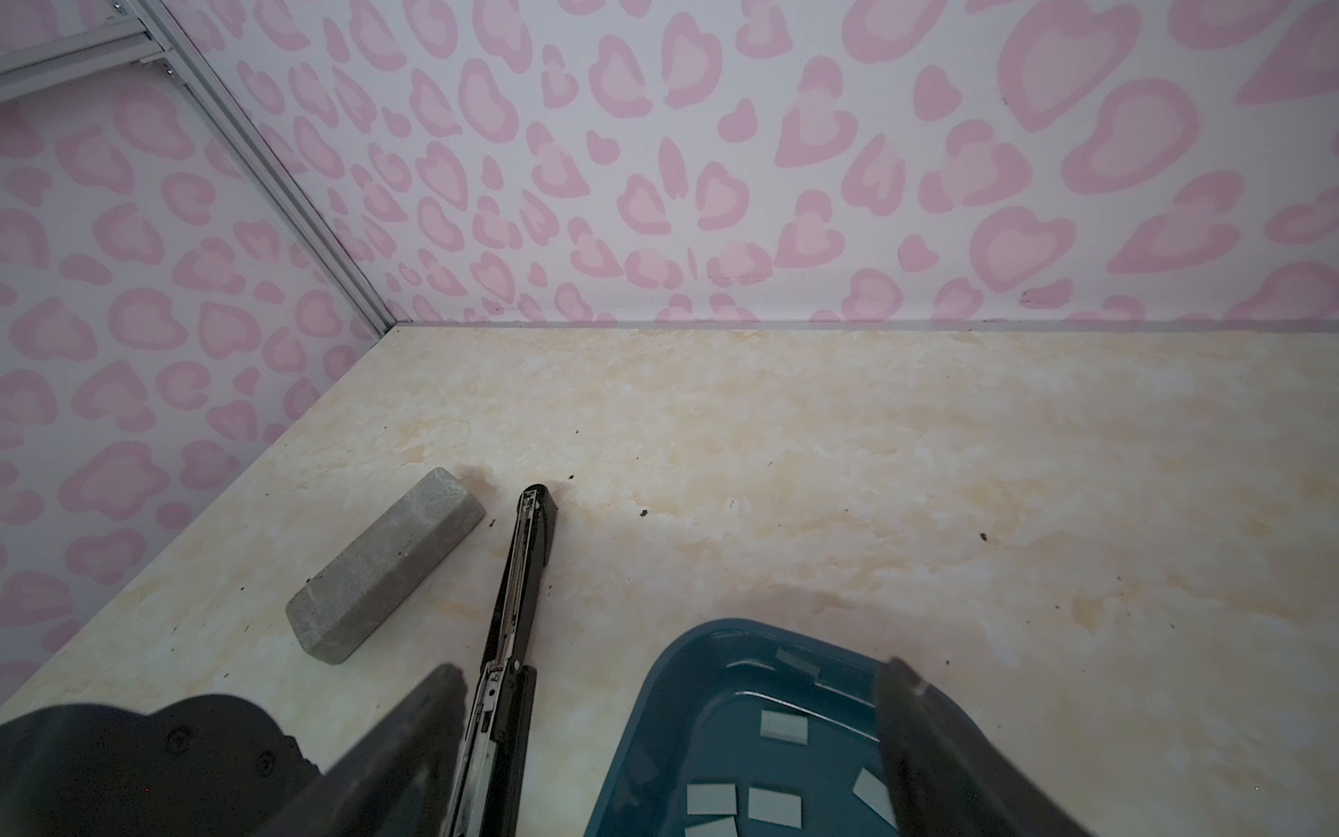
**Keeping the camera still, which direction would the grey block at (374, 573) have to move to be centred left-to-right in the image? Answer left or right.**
Right

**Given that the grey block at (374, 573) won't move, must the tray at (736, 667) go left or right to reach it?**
Left

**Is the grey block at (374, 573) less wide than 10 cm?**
Yes

